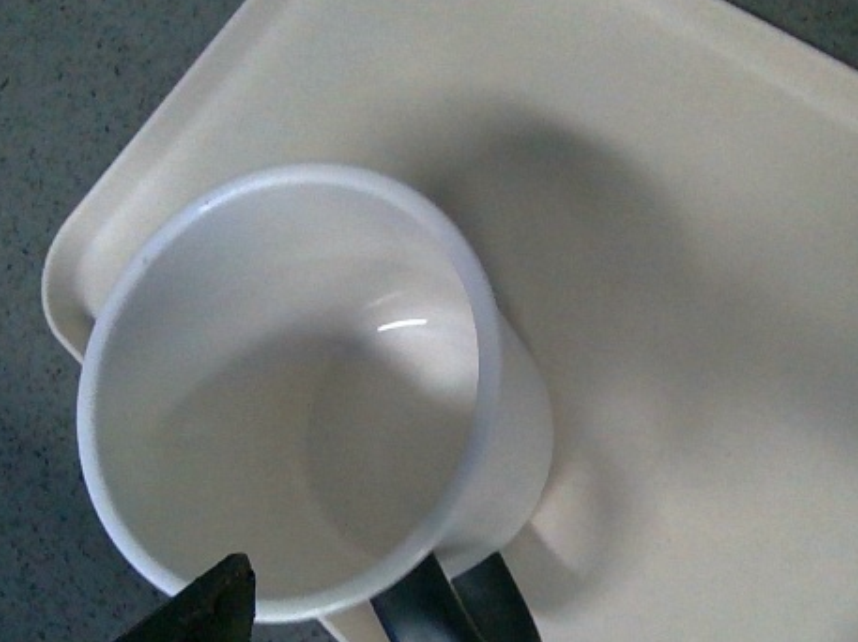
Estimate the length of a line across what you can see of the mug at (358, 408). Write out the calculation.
Real span ≈ 8.4 cm
Endpoints: (267, 622), (442, 215)
Apparent span = √((442 - 267)² + (622 - 215)²) = 443 px
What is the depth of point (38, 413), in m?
0.267
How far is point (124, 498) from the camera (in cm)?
15.3
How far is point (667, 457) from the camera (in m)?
0.211
